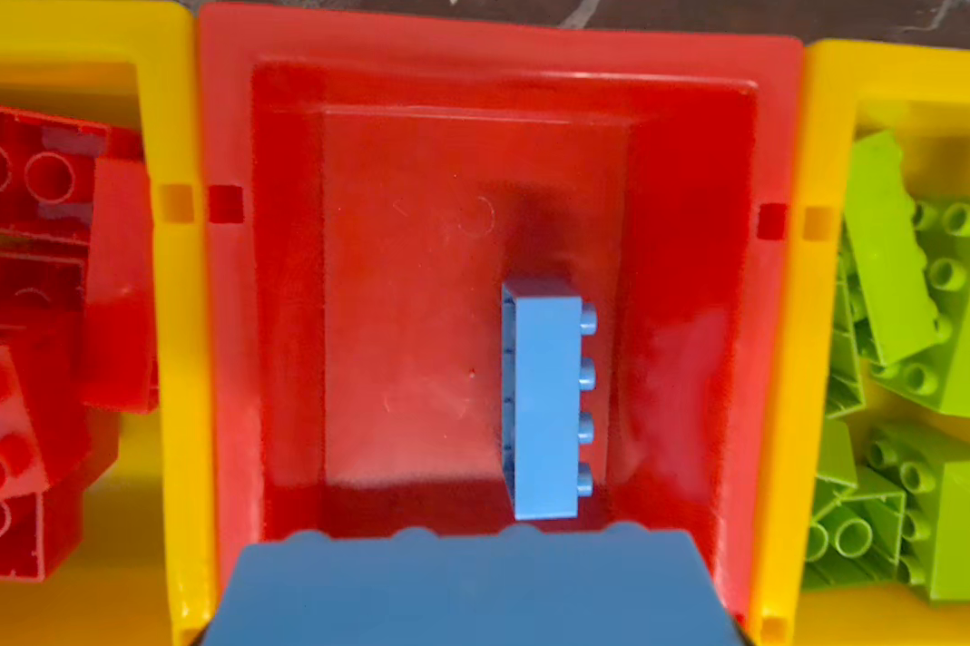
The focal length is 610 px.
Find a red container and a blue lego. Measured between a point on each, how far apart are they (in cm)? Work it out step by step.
Red container: pixel (431, 158), depth ≈ 19.5 cm
Blue lego: pixel (545, 317), depth ≈ 17.3 cm
Offset in the image plane ≈ 5.7 cm
Depth offset = 19.5 - 17.3 = 2.2 cm
Straight-line distance = √(offset in the image plane² + depth offset²) = √(5.7² + 2.2²) = 6.1 cm
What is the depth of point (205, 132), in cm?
11.6
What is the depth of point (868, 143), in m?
0.173
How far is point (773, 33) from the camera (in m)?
0.200
